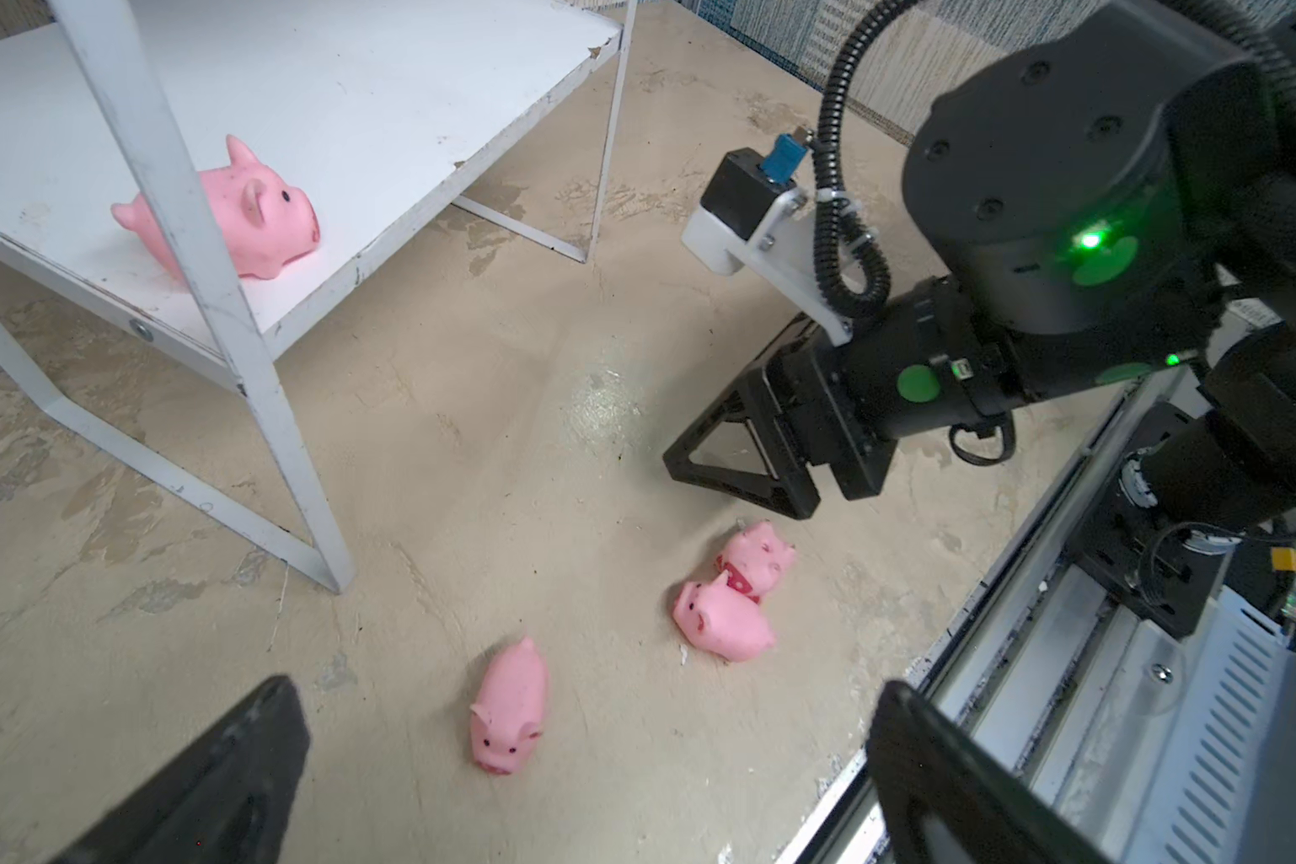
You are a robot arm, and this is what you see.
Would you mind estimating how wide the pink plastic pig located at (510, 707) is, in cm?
I'd say 2.9 centimetres.

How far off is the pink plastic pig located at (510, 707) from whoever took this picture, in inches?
9.5 inches.

